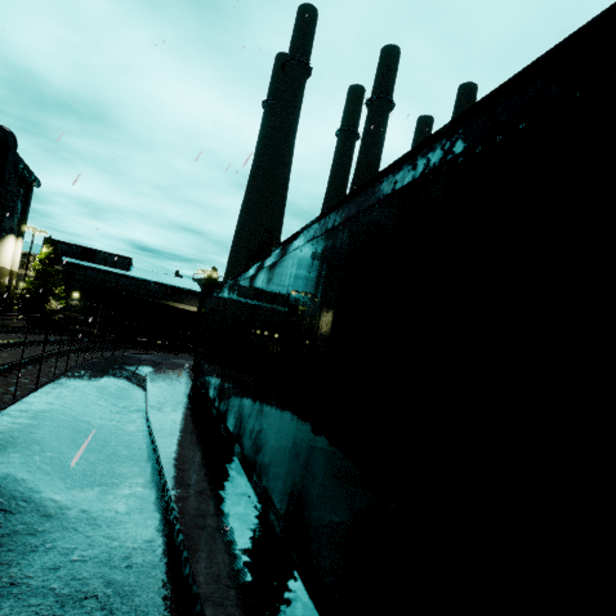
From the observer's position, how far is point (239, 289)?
8.09 meters

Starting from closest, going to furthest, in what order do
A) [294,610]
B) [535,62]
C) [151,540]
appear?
1. [535,62]
2. [294,610]
3. [151,540]

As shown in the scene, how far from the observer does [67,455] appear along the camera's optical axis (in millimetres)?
7087

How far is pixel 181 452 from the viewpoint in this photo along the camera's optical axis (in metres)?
7.66

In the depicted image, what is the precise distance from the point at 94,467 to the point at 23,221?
49.3 meters

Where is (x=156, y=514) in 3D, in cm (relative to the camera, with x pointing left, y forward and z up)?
(233, 586, -316)

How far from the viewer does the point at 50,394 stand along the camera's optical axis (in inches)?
424

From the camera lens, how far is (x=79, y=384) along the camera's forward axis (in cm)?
1307

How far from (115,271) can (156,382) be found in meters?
41.5

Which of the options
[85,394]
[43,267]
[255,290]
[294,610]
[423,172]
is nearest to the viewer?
[423,172]

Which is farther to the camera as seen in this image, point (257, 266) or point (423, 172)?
point (257, 266)

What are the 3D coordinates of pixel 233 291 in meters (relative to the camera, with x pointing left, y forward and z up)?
(1.60, 8.70, 0.31)

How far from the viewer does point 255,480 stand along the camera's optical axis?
4126 mm

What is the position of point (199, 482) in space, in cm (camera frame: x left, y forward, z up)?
(178, 633, -284)

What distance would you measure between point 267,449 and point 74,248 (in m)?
58.5

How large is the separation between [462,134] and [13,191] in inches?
2060

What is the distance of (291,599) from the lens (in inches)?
149

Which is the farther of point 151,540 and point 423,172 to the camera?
point 151,540

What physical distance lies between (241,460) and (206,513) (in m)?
1.16

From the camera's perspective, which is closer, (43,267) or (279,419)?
(279,419)

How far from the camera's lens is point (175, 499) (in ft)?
18.0

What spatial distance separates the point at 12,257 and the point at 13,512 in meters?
50.4

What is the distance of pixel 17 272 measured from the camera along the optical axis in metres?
45.8
